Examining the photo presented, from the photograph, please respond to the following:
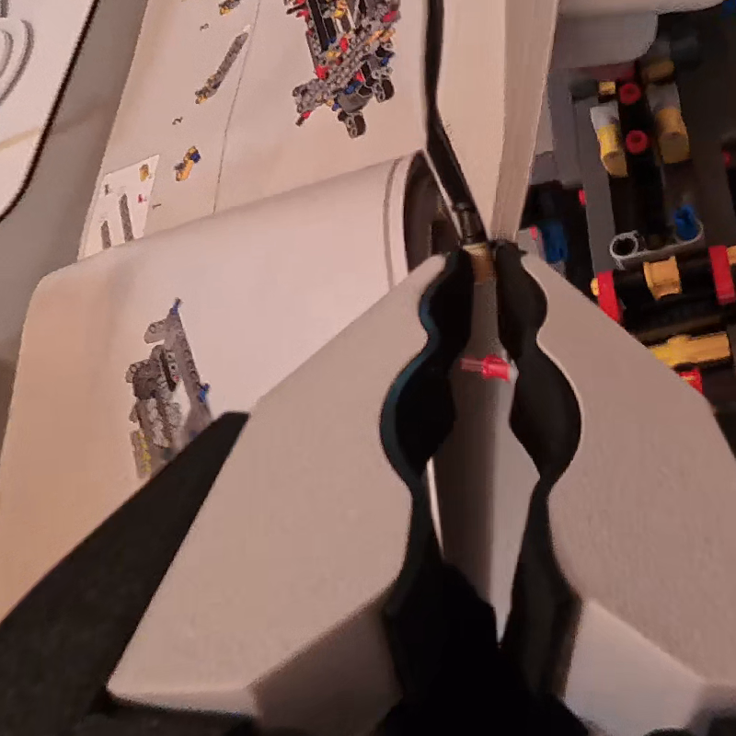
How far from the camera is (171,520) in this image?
0.086m

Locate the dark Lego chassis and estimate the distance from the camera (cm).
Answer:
(704, 279), 17.1 cm

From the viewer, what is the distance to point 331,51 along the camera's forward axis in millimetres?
311

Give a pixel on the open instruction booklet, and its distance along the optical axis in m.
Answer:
[273,59], 0.333 m

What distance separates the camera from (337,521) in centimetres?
8.3

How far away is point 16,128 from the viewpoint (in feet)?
1.470

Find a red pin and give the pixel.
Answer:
[488, 367]

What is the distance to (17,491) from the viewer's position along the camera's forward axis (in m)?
0.319

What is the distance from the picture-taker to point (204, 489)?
89mm

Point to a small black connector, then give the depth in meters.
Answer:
(462, 207), 0.143 meters

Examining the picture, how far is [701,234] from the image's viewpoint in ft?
0.556
